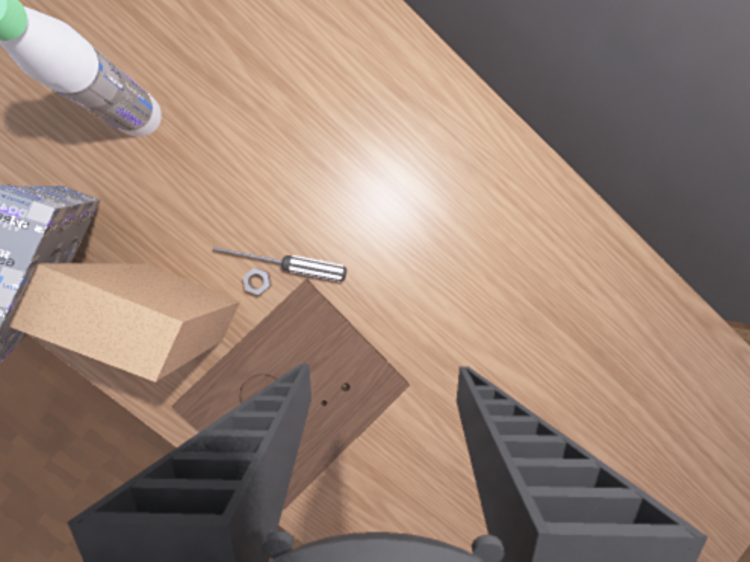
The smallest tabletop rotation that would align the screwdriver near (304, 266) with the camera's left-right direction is 11 degrees.
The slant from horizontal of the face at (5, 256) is 29 degrees.
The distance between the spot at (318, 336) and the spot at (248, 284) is 9.3 cm.
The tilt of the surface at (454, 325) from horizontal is 0 degrees.
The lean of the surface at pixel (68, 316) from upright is 90 degrees.
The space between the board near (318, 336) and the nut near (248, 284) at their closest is 2.1 cm.
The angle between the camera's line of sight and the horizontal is 84 degrees.
